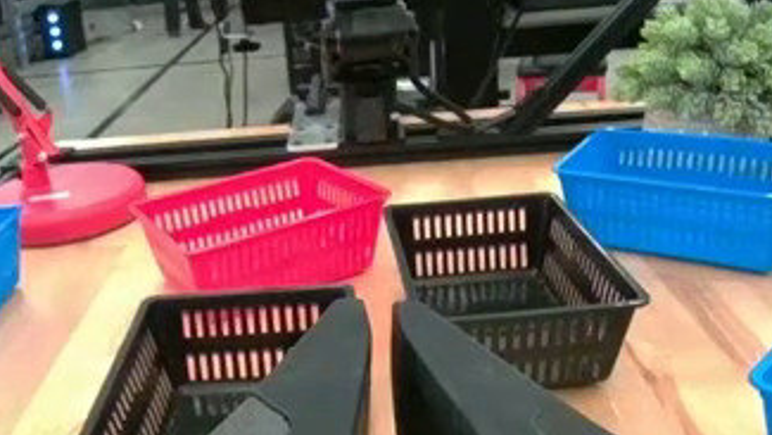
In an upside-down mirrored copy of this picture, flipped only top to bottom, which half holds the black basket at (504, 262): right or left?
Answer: Right.
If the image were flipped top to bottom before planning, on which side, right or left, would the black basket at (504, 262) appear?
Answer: Right.
